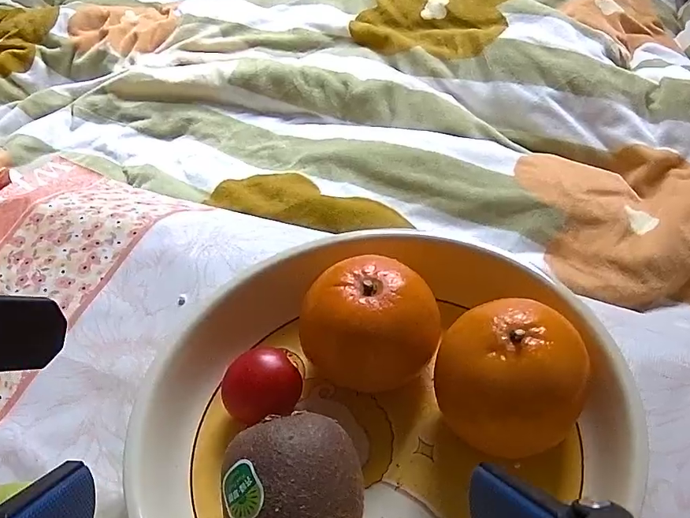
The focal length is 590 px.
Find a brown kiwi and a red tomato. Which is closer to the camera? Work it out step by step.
Brown kiwi: pixel (294, 498), depth: about 18.6 cm
Red tomato: pixel (263, 386), depth: about 23.6 cm
Compare the depths: 18.6 < 23.6
Closer: brown kiwi
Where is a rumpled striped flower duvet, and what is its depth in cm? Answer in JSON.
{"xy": [348, 80], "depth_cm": 72.2}
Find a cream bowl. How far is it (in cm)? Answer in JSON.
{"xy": [151, 395], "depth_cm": 23.6}
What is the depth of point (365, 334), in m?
0.22
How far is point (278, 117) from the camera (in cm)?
74.6
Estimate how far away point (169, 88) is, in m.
0.81
